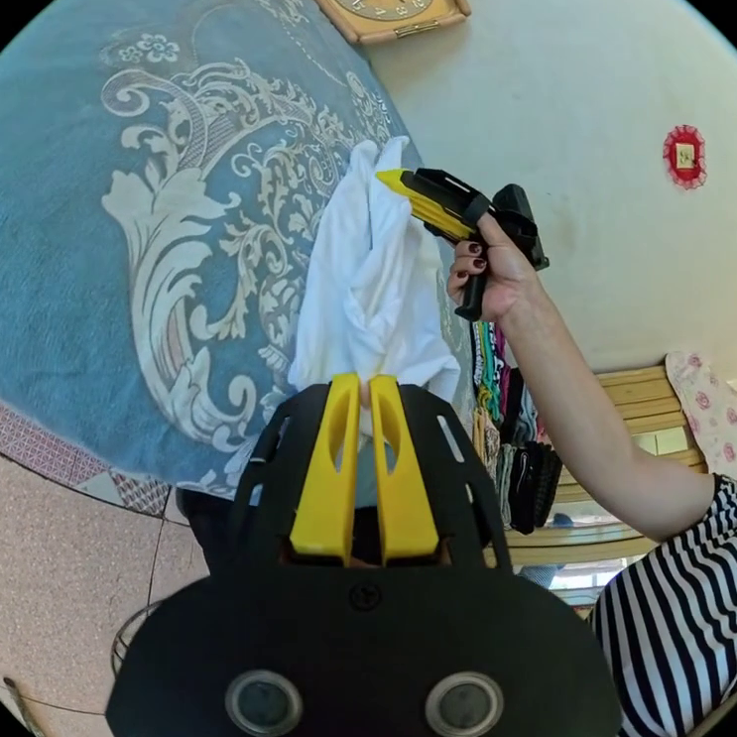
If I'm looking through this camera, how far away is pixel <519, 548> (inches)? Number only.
50.1
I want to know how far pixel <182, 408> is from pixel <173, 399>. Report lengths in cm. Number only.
0.6
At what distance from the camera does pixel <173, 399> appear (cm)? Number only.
10.2
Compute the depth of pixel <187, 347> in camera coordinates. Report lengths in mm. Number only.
108
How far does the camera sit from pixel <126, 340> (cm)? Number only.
8.4
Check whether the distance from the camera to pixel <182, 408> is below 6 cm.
no
